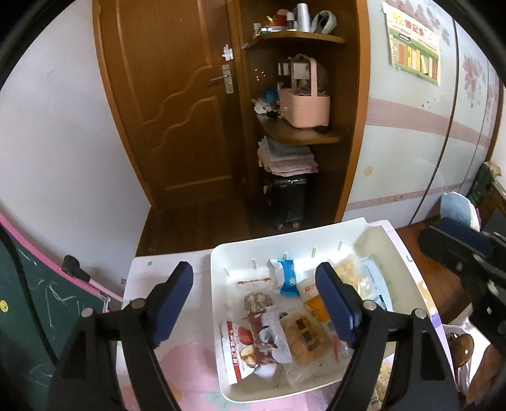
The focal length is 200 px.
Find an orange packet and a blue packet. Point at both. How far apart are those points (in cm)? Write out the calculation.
Orange packet: at (316, 308), depth ≈ 25.3 cm
Blue packet: at (288, 278), depth ≈ 32.4 cm
Gap across the image ≈ 4.3 cm
Depth gap = 32.4 - 25.3 = 7.1 cm
Distance = √(gap across the image² + depth gap²) = √(4.3² + 7.1²) = 8.3 cm
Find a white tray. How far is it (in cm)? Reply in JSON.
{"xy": [319, 240], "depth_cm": 34.1}
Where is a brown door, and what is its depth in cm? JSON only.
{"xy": [177, 104], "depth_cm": 100.8}
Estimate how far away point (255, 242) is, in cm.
31.8
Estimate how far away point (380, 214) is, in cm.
99.9
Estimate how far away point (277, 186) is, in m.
1.043
